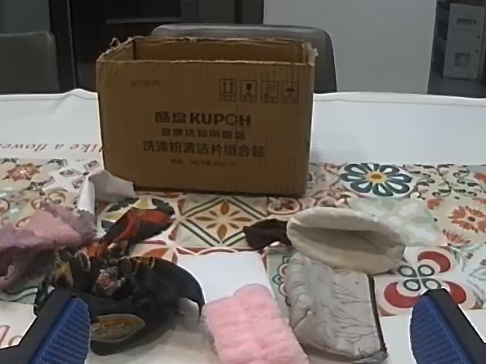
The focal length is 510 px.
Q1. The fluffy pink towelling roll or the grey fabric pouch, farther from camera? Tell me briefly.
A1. The grey fabric pouch, by depth.

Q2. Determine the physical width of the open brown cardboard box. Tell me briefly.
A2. Probably around 9.2 inches.

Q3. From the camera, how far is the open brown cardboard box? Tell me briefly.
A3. Roughly 21.0 inches from the viewpoint.

